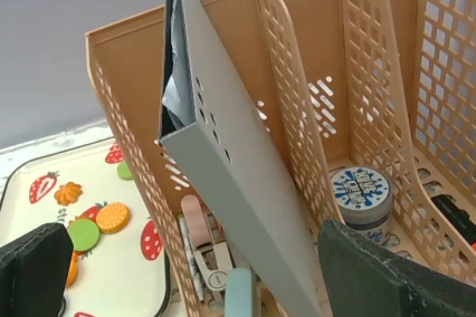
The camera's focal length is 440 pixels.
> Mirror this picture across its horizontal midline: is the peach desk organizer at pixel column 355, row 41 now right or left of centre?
right
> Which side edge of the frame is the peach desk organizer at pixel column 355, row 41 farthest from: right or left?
left
